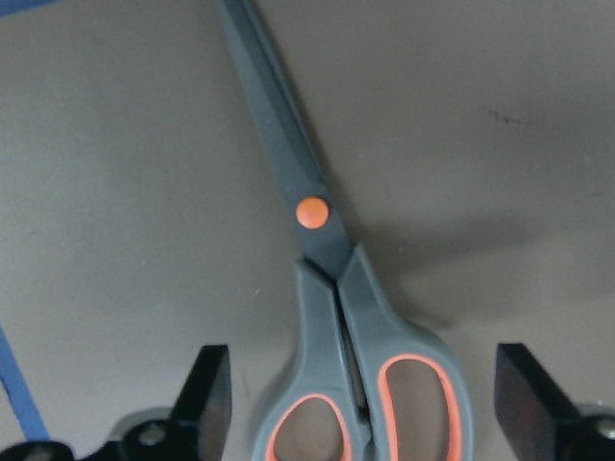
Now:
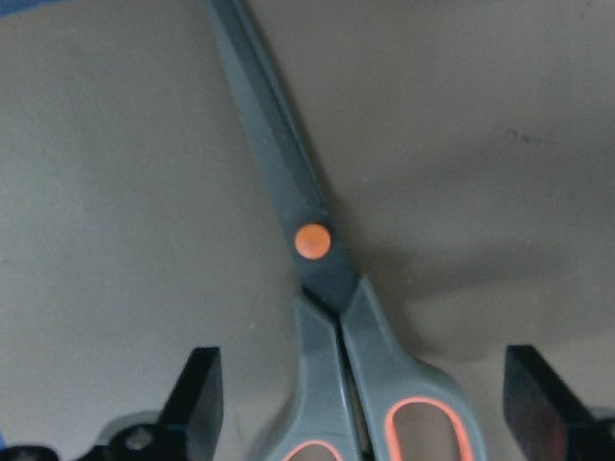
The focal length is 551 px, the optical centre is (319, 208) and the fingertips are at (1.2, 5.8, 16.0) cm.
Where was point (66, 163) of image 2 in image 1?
[88, 142]
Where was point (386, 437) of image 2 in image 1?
[380, 391]
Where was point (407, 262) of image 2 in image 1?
[398, 233]
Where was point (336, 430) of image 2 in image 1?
[334, 385]
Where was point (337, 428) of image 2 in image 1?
[335, 383]
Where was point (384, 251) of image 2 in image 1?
[377, 224]
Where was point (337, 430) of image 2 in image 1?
[335, 385]
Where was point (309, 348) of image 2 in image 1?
[309, 310]
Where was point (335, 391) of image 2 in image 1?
[333, 349]
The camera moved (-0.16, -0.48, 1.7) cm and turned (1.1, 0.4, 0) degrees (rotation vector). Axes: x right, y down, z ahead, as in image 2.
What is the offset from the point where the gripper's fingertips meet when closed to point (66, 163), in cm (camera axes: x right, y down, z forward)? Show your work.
Match in image 1: (88, 142)
Lens distortion: small
With the camera's turn undone = (88, 142) rotated by (-1.1, -0.4, 0) degrees = (84, 153)
Disparity in x = 84 - 66 = 18 px
Pixels from centre = 84 - 319 = -235 px
Depth = (focal length * move right - pixels from centre * move ahead) / disparity = (551 * (-0.16) - (-235) * 1.7) / 18 = (-88.16 - (-399.5)) / 18 = 311.34 / 18 = 17.3 cm
Right of the camera = (x - centre x) * depth / focal length = (66 - 319) * 17.3 / 551 = -7.9 cm
Down from the camera = (y - centre y) * depth / focal length = (163 - 208) * 17.3 / 551 = -1.4 cm
Offset = (right, down, depth) - fingertips = (-7.9, -1.4, 17.3) - (1.2, 5.8, 16.0) = (-9.1, -7.2, 1.3) cm
If I closed now, would that point be between the fingertips? no
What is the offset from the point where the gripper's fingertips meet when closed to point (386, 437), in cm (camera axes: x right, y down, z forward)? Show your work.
Match in image 1: (380, 391)
Lens distortion: small
With the camera's turn undone = (380, 391) rotated by (-1.1, -0.4, 0) degrees = (376, 403)
Disparity in y = 403 - 437 = -34 px
Pixels from centre = 403 - 208 = 195 px
Depth = (focal length * move down - pixels from centre * move ahead) / disparity = (551 * (-0.48) - 195 * 1.7) / (-34) = (-264.48 - 331.5) / (-34) = -595.98 / (-34) = 17.5 cm
Right of the camera = (x - centre x) * depth / focal length = (386 - 319) * 17.5 / 551 = 2.1 cm
Down from the camera = (y - centre y) * depth / focal length = (437 - 208) * 17.5 / 551 = 7.3 cm
Offset = (right, down, depth) - fingertips = (2.1, 7.3, 17.5) - (1.2, 5.8, 16.0) = (0.9, 1.5, 1.5) cm
If I closed now, would that point be between the fingertips? maybe
